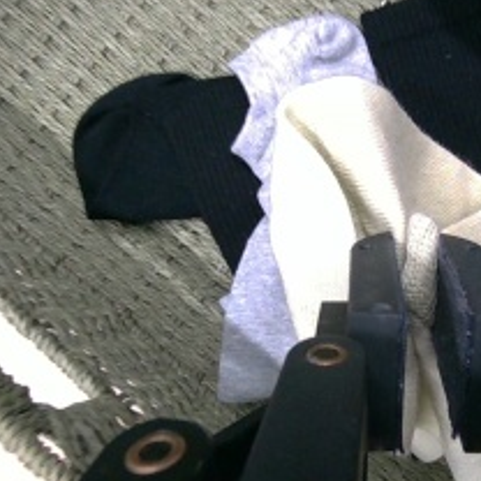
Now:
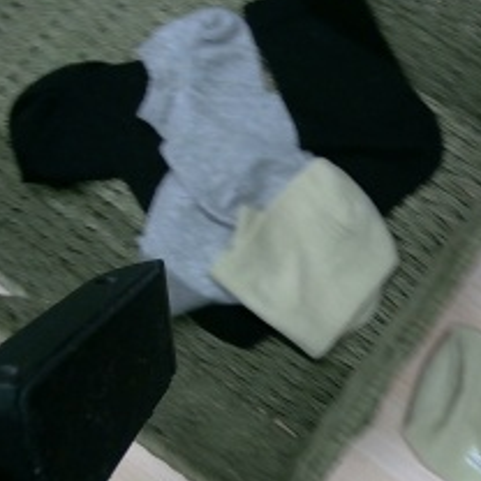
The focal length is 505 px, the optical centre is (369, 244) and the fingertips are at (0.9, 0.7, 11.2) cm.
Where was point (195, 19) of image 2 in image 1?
[305, 29]
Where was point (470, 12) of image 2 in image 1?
out of view
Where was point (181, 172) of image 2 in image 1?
[280, 225]
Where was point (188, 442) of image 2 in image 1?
out of view
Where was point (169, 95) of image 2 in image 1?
[269, 126]
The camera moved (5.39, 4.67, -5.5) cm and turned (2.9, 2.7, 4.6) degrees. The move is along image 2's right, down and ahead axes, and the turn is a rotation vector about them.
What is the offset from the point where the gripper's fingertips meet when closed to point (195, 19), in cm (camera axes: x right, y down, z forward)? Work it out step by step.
Match in image 1: (305, 29)
Lens distortion: small
With the camera's turn undone = (305, 29) rotated by (-2.9, -2.7, -4.6) degrees = (266, 64)
Parallax in x = 266 - 195 = 71 px
Pixels from centre = 266 - 369 = -103 px
Depth = (focal length * move right - pixels from centre * move ahead) / parallax = (505 * 5.39 - (-103) * (-5.5)) / 71 = (2721.95 - 566.5) / 71 = 2155.45 / 71 = 30.4 cm
Right of the camera = (x - centre x) * depth / focal length = (195 - 369) * 30.4 / 505 = -10.5 cm
Down from the camera = (y - centre y) * depth / focal length = (19 - 244) * 30.4 / 505 = -13.5 cm
From the fingertips = (right, down, depth) - fingertips = (-10.5, -13.5, 30.4) - (0.9, 0.7, 11.2) = (-11.4, -14.2, 19.2) cm
Would the fingertips close on that exact spot? no
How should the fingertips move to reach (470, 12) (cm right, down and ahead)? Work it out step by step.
Match in image 1: out of view, so can't triangulate
Estimated depth: about 27.7 cm
Right of the camera = (x - centre x) * depth / focal length = (470 - 369) * 27.7 / 505 = 5.5 cm
Down from the camera = (y - centre y) * depth / focal length = (12 - 244) * 27.7 / 505 = -12.7 cm
From the fingertips = (right, down, depth) - fingertips = (5.5, -12.7, 27.7) - (0.9, 0.7, 11.2) = (4.6, -13.4, 16.5) cm
Would the fingertips close on that exact spot? no
